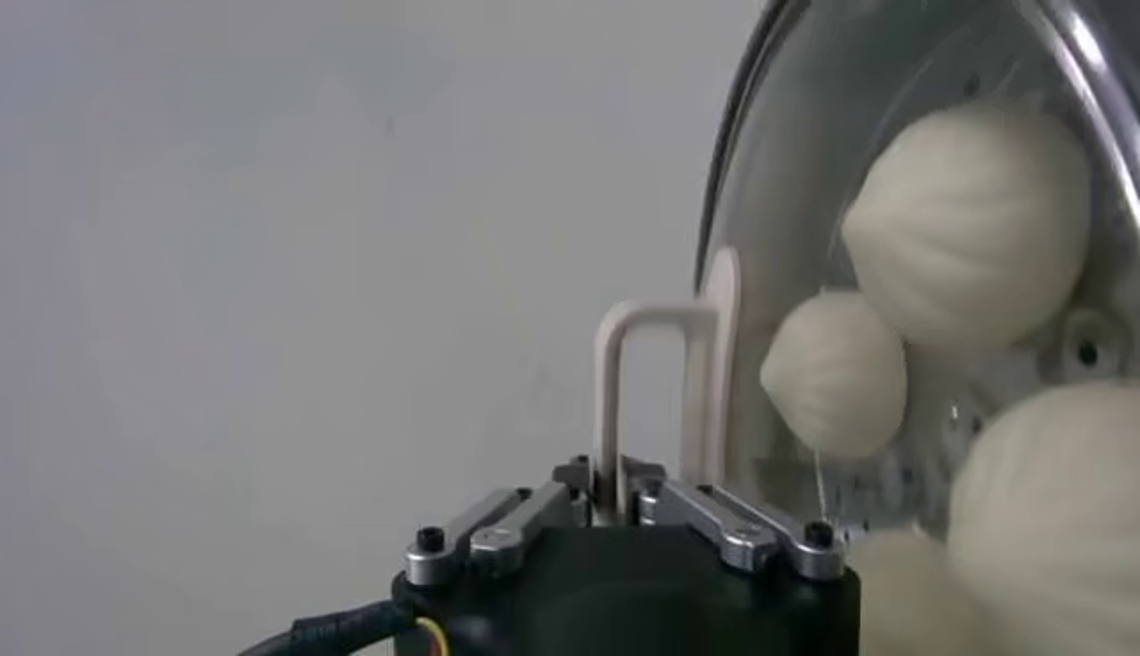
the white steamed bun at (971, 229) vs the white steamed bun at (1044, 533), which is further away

The white steamed bun at (971, 229)

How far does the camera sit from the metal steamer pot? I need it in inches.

9.5 inches

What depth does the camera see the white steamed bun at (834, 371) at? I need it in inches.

9.9 inches

